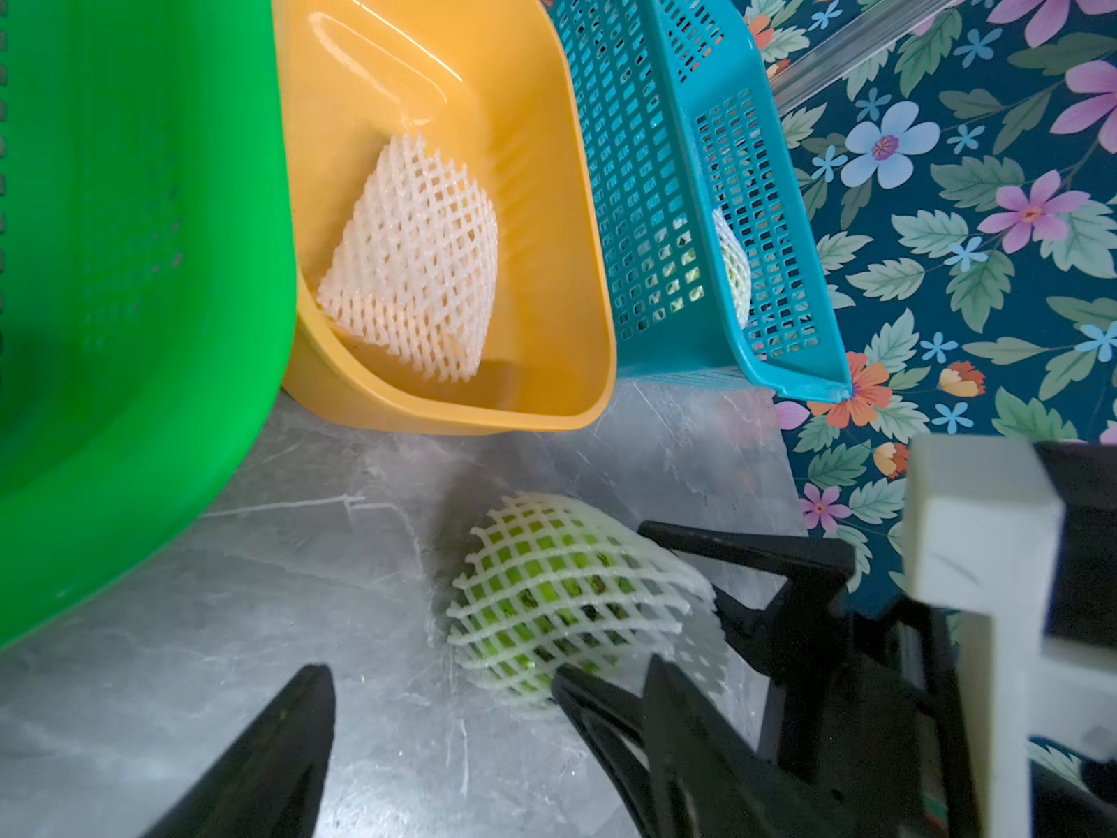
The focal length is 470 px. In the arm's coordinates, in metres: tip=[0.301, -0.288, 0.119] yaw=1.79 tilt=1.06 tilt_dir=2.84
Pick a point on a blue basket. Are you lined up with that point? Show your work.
Blue basket: at (681, 126)
Where the gripper would land if lowered straight down: (302, 661)
Gap right in the picture ≈ 0.124 m
Gap up in the picture ≈ 0.247 m
Picture right, in the arm's axes = (cos(yaw), sin(yaw)) = (cos(1.79), sin(1.79)) = (-0.217, 0.976)
Picture up, in the arm's axes = (-sin(yaw), cos(yaw)) = (-0.976, -0.217)
Move = gap right × picture right + gap up × picture up = 0.124 × (-0.217, 0.976) + 0.247 × (-0.976, -0.217) = (-0.268, 0.067) m
Goal = tip + move = (0.301, -0.288) + (-0.268, 0.067) = (0.033, -0.221) m
Length of the move = √((-0.268)² + 0.067²) = 0.276 m
Lined up (within 0.02 m)? 0.276 ≥ 0.02, so no
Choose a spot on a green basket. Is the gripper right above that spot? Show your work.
Green basket: at (76, 266)
Where the gripper would land if lowered straight down: (302, 661)
Gap right in the picture ≈ -0.091 m
Gap up in the picture ≈ 0.108 m
Picture right, in the arm's axes = (cos(yaw), sin(yaw)) = (cos(1.79), sin(1.79)) = (-0.217, 0.976)
Picture up, in the arm's axes = (-sin(yaw), cos(yaw)) = (-0.976, -0.217)
Move = gap right × picture right + gap up × picture up = -0.091 × (-0.217, 0.976) + 0.108 × (-0.976, -0.217) = (-0.086, -0.112) m
Goal = tip + move = (0.301, -0.288) + (-0.086, -0.112) = (0.215, -0.400) m
Length of the move = √((-0.086)² + (-0.112)²) = 0.141 m
Lined up (within 0.02 m)? 0.141 ≥ 0.02, so no
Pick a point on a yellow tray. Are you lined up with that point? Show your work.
Yellow tray: at (453, 71)
Where the gripper would land if lowered straight down: (302, 661)
Gap right in the picture ≈ 0.036 m
Gap up in the picture ≈ 0.310 m
Picture right, in the arm's axes = (cos(yaw), sin(yaw)) = (cos(1.79), sin(1.79)) = (-0.217, 0.976)
Picture up, in the arm's axes = (-sin(yaw), cos(yaw)) = (-0.976, -0.217)
Move = gap right × picture right + gap up × picture up = 0.036 × (-0.217, 0.976) + 0.310 × (-0.976, -0.217) = (-0.310, -0.032) m
Goal = tip + move = (0.301, -0.288) + (-0.310, -0.032) = (-0.009, -0.320) m
Length of the move = √((-0.310)² + (-0.032)²) = 0.312 m
Lined up (within 0.02 m)? 0.312 ≥ 0.02, so no
